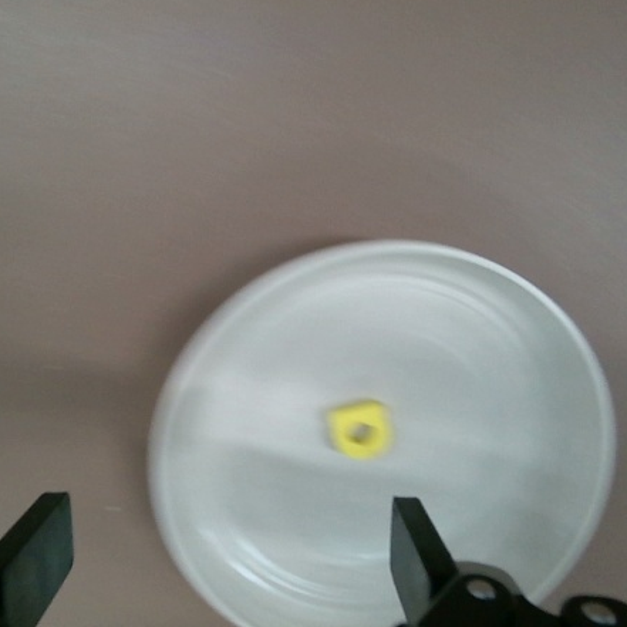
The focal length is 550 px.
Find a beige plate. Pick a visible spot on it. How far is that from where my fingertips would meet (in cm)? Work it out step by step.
Where the fingertips would meet: at (236, 511), depth ≈ 16.4 cm
Beige plate: at (496, 337), depth ≈ 24.1 cm
Forward = object depth − fingertip depth = 24.1 − 16.4 = 7.7 cm
Right of the fingertips ≈ 10.9 cm
Down from the fingertips ≈ -4.8 cm
Straight-line distance = √(forward² + right² + down²) = √(7.7² + 10.9² + (-4.8)²) = 14.2 cm
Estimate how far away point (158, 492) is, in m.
0.237
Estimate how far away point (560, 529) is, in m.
0.252
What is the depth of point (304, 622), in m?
0.263
